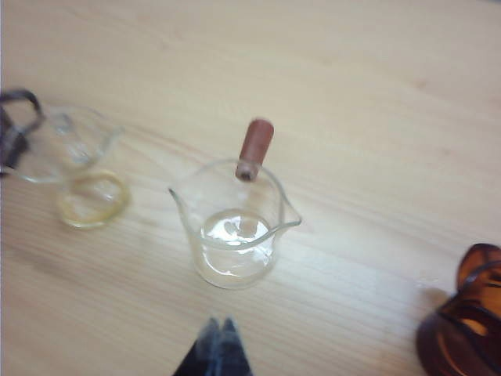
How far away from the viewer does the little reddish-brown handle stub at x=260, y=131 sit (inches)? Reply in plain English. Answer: In camera coordinates, the little reddish-brown handle stub at x=260, y=131 has a depth of 9.6 inches.
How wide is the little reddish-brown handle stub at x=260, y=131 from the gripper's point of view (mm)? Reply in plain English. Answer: The real-world width of the little reddish-brown handle stub at x=260, y=131 is close to 16 millimetres.
